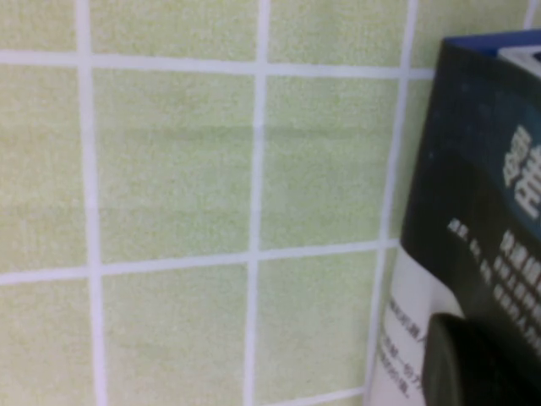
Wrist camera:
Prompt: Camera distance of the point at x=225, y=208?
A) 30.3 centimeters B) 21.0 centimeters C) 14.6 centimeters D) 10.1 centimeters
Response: C

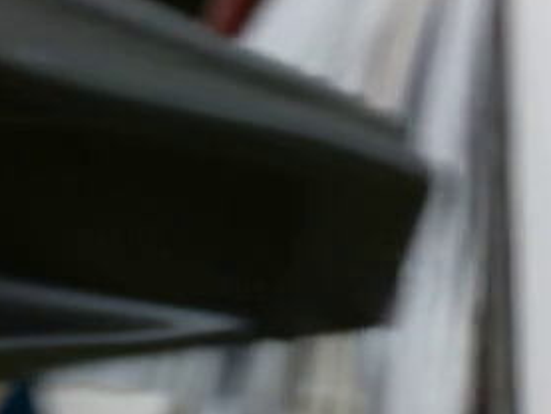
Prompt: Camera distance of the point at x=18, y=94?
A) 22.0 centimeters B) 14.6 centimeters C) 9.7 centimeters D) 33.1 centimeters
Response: C

